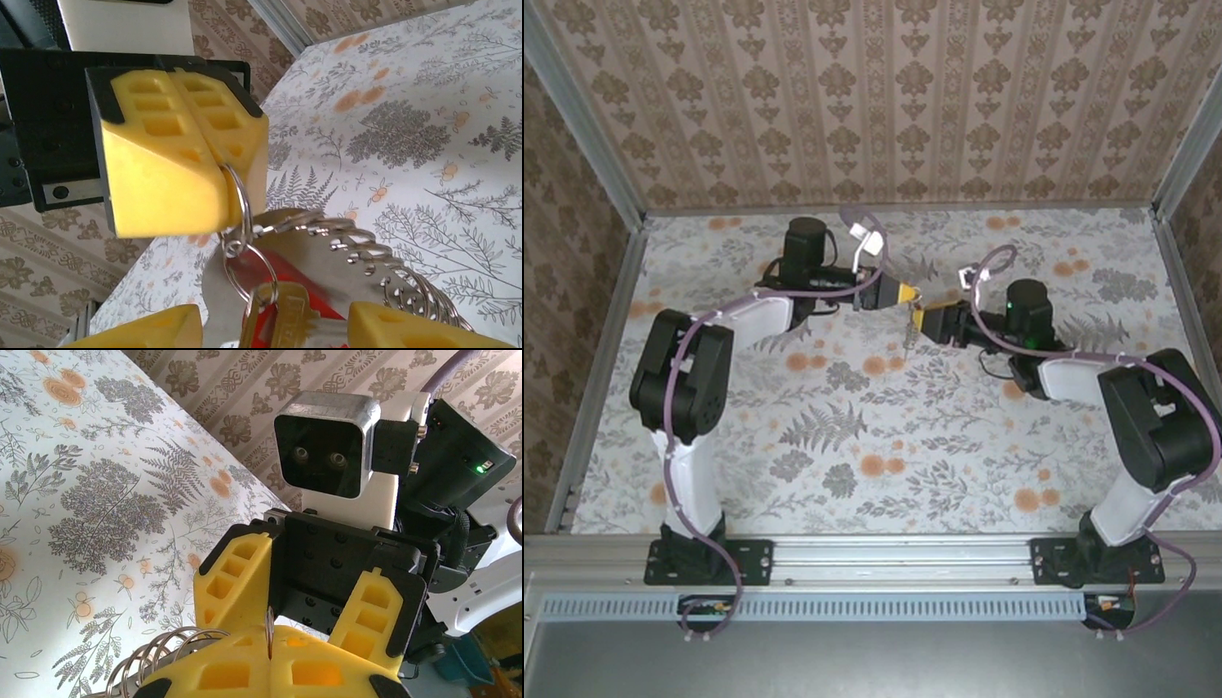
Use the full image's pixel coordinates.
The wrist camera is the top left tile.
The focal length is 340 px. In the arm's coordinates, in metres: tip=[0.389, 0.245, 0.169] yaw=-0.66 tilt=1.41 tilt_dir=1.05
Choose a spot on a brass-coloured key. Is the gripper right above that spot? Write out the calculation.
Brass-coloured key: at (281, 342)
Spot straight below the gripper: (274, 318)
Error right in the image: about 0.000 m
Error up in the image: about -0.006 m
Image right, in the arm's axes = (cos(yaw), sin(yaw)) = (cos(-0.66), sin(-0.66)) = (0.790, -0.613)
Image up, in the arm's axes = (-sin(yaw), cos(yaw)) = (0.613, 0.790)
Move = error right * image right + error up * image up = 0.000 * (0.790, -0.613) + (-0.006) * (0.613, 0.790) = (-0.004, -0.005) m
Goal = tip + move = (0.389, 0.245) + (-0.004, -0.005) = (0.385, 0.240) m
Distance to move = sqrt((-0.004)^2 + (-0.005)^2) = 0.006 m
Lined up (within 0.02 m)? 0.006 < 0.02, so yes
